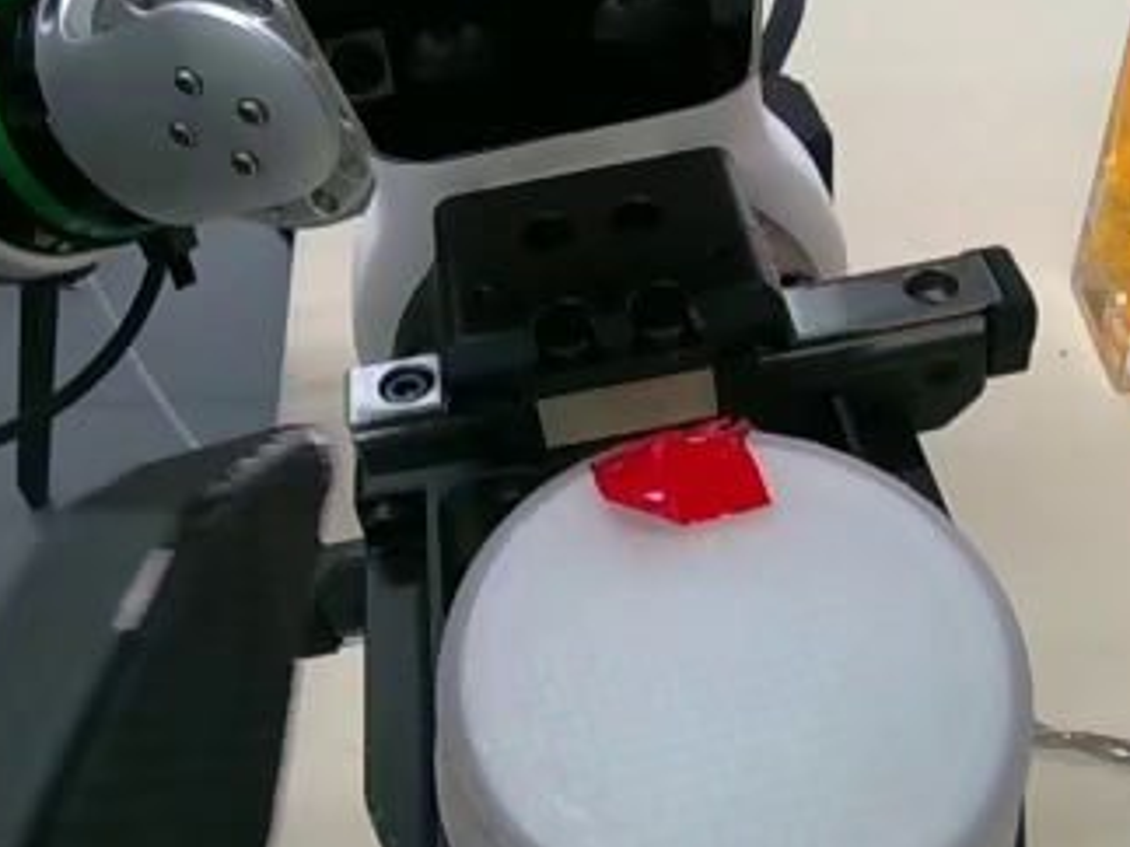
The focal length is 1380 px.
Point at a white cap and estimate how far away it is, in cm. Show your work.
Position in the image: (736, 740)
Edge pixels: (439, 764), (1026, 764)
Span in the image = 1026 - 439 = 587 px
Real span ≈ 3.8 cm
Distance from the camera = focal length × real span / span in the image = 1380 × 3.8 / 587 = 8.9 cm
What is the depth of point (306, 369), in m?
0.388
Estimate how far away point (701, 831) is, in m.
0.085
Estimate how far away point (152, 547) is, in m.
0.076
